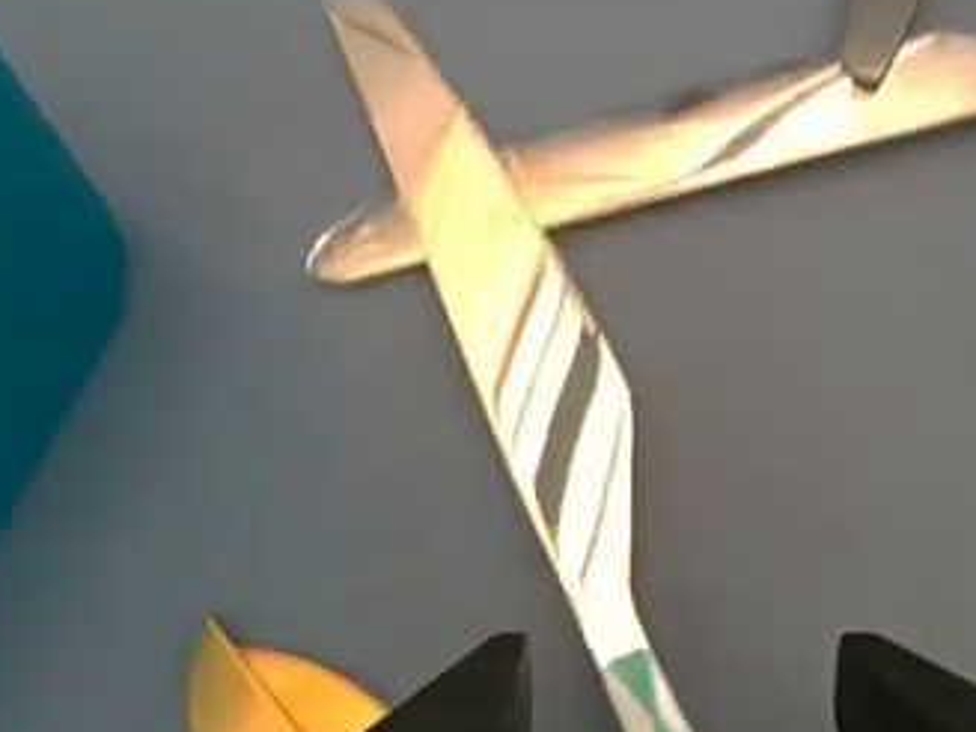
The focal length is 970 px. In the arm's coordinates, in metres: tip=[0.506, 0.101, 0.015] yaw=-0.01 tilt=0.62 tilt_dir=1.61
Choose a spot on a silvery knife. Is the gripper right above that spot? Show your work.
Silvery knife: at (557, 438)
Going straight down, the gripper lands at: (674, 684)
Offset right in the image ≈ -0.016 m
Offset up in the image ≈ 0.033 m
Image right, in the arm's axes = (cos(yaw), sin(yaw)) = (cos(-0.01), sin(-0.01)) = (1.000, -0.010)
Image up, in the arm's axes = (-sin(yaw), cos(yaw)) = (0.010, 1.000)
Move = offset right × image right + offset up × image up = -0.016 × (1.000, -0.010) + 0.033 × (0.010, 1.000) = (-0.016, 0.033) m
Target = tip + move = (0.506, 0.101) + (-0.016, 0.033) = (0.490, 0.134) m
Length of the move = √((-0.016)² + 0.033²) = 0.037 m
Lined up (within 0.02 m)? 0.037 ≥ 0.02, so no
